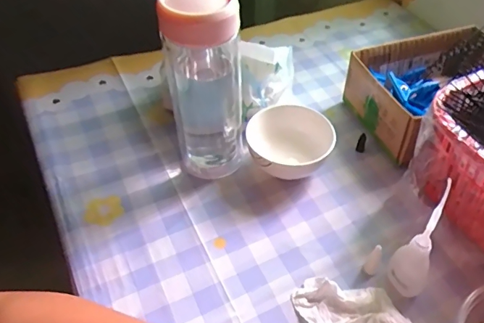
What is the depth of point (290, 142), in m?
0.45
